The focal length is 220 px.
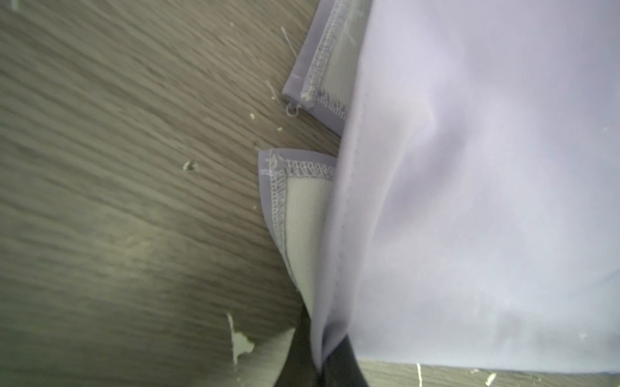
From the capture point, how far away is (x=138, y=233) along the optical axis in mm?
69

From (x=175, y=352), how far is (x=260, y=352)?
0.099 feet

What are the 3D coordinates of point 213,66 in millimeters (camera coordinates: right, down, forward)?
(-34, -38, 73)

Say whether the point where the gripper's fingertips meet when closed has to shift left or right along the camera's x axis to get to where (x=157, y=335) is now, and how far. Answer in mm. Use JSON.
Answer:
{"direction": "left", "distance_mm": 54}

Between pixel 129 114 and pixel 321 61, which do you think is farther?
pixel 321 61

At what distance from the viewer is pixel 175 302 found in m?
0.07

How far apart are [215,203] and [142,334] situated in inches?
1.82

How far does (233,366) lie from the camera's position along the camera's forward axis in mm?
84

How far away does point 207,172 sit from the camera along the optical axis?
0.07 m

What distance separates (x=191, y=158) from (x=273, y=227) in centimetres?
3.7

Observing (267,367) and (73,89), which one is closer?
(73,89)

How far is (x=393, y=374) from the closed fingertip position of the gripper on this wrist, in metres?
0.07

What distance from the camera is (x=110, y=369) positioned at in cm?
6.9

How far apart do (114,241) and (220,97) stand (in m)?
0.05

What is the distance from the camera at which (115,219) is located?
6.6 cm

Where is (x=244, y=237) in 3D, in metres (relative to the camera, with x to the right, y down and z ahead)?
(-0.027, 0.018, 0.081)

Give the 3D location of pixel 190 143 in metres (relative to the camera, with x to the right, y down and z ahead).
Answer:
(-0.042, -0.013, 0.072)

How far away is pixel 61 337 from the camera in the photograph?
2.51 inches

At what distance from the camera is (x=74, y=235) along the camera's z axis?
63 mm

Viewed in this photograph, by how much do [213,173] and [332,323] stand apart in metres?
0.07

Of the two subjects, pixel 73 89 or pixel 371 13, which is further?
pixel 371 13

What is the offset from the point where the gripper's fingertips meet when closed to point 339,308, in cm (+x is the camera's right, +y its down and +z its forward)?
(1.0, -0.1, -0.2)

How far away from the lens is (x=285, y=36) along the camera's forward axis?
0.265 feet

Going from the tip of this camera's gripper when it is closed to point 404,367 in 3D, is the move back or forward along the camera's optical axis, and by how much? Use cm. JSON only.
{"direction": "forward", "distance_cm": 2.7}
